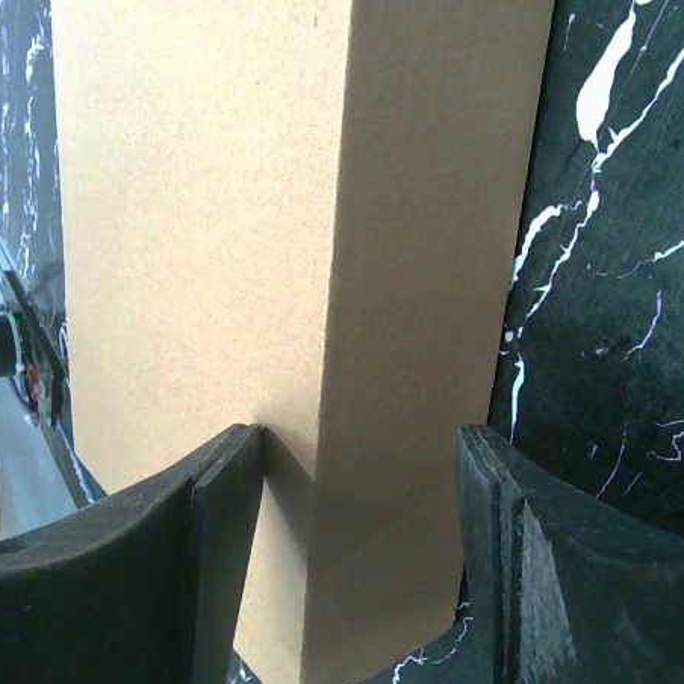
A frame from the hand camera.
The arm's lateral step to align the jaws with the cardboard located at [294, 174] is 1.2 centimeters to the left.
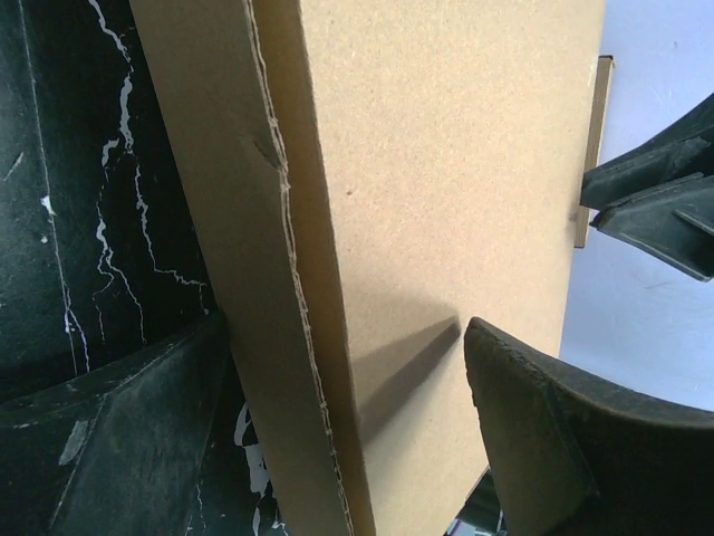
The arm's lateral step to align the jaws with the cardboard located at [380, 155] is 0.9 centimeters to the right.
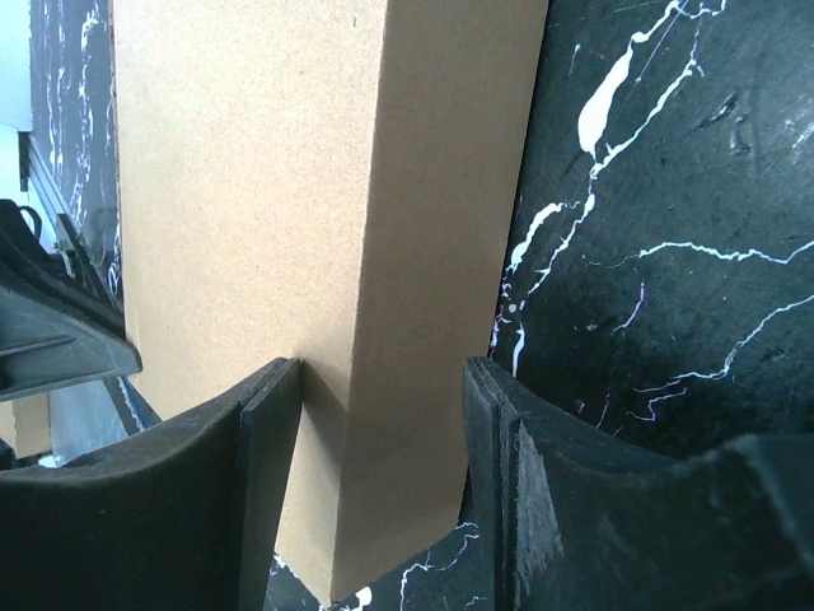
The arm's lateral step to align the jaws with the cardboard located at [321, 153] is 1.4 centimeters to the left.
